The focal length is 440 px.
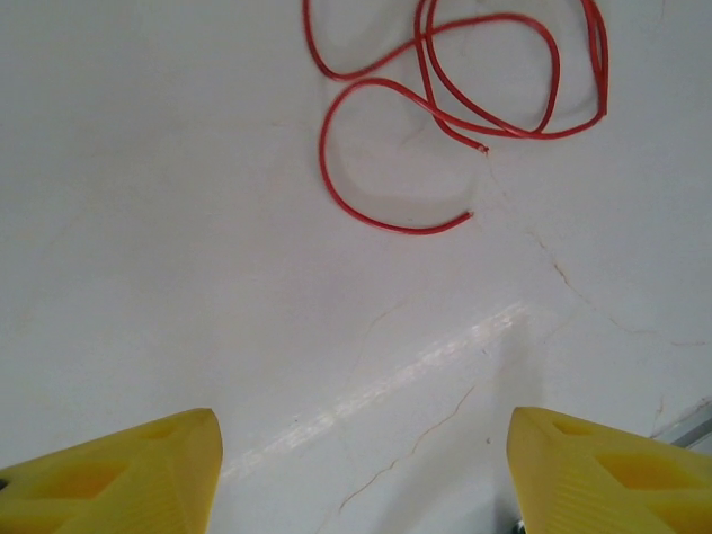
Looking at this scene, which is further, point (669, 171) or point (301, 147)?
point (669, 171)

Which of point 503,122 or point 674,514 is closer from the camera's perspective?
point 674,514

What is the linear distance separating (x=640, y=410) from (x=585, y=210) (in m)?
0.12

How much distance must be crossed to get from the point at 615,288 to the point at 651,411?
7.8 centimetres

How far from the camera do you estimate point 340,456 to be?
0.23m

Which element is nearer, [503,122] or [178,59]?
[178,59]

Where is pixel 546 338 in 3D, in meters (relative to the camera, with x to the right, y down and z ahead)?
(0.104, 0.039, 0.240)

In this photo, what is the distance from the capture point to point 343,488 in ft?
0.76

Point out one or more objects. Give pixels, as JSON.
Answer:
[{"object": "loose red cable", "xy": [446, 98]}]

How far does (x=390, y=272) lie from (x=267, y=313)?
0.210 feet

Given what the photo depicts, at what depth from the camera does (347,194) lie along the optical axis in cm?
21.6

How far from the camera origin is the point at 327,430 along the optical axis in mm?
226

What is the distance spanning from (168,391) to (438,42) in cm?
21.4

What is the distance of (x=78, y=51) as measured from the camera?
0.19m

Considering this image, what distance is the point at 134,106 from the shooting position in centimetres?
19.8

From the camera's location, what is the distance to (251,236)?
211 millimetres

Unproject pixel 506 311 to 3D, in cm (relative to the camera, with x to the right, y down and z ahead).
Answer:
(8.0, 2.4, 23.5)

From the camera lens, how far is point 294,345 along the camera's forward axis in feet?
0.72
